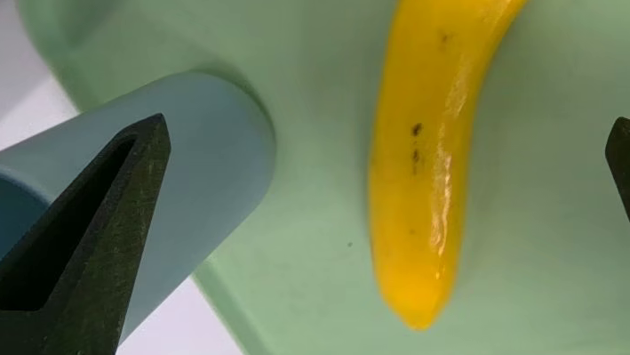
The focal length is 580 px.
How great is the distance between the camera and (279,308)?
11.80 inches

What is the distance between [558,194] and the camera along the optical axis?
0.202m

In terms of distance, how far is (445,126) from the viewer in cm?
17.4

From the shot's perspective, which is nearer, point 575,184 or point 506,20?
point 506,20

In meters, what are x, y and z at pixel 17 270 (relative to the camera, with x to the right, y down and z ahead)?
(-0.041, 0.013, 0.082)

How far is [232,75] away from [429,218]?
10.8cm

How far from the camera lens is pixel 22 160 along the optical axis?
0.160 meters

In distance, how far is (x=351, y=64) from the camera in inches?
8.57

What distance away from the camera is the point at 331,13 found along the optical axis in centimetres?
21.3

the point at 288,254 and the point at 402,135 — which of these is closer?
the point at 402,135

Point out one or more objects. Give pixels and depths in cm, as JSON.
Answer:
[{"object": "banana", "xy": [465, 61], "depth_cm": 16.3}, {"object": "cup", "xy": [207, 150], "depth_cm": 21.0}]

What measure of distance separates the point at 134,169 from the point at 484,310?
181 millimetres

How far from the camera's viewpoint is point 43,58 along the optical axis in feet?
0.952

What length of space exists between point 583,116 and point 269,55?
12.0 centimetres

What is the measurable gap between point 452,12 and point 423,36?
1.0cm

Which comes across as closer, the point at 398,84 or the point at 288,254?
the point at 398,84

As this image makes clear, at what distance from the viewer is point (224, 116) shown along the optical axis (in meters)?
0.226

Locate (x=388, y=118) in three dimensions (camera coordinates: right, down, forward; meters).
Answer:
(0.023, -0.018, 0.179)
